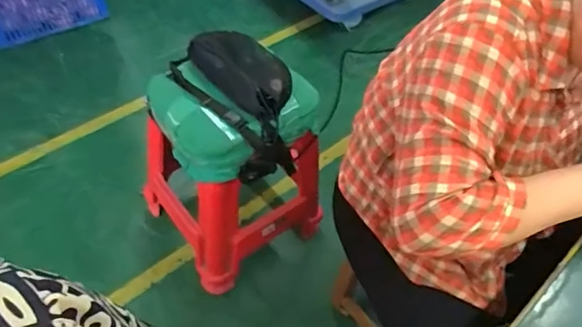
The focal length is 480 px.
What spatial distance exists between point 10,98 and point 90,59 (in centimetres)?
31.7

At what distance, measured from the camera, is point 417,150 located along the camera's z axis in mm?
593

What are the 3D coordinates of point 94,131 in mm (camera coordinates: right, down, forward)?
(-640, -105, 1574)

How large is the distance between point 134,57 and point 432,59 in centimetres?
144.3

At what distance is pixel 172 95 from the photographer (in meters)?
1.026

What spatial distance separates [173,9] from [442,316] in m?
1.486

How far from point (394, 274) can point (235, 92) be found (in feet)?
1.906

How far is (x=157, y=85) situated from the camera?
1.051 m

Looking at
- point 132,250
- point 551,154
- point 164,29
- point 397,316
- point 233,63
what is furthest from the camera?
point 164,29

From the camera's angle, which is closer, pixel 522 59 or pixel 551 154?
pixel 522 59

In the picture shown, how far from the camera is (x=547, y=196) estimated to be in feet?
1.869

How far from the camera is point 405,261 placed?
0.802 metres

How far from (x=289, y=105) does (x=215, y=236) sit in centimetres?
38.6

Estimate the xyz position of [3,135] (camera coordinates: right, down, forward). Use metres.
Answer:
(-0.942, -0.092, 1.582)

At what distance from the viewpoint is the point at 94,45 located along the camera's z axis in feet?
6.058

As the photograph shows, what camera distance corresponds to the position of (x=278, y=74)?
3.359 ft

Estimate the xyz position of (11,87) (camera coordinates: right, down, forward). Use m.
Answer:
(-0.958, -0.259, 1.652)

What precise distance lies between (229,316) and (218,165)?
447mm

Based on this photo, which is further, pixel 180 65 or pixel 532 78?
pixel 180 65

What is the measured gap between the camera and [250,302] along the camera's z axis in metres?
1.231

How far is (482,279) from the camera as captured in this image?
2.657 ft

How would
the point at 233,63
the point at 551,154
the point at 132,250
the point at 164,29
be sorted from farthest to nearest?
the point at 164,29 > the point at 132,250 > the point at 233,63 > the point at 551,154

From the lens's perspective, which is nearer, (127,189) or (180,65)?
(180,65)
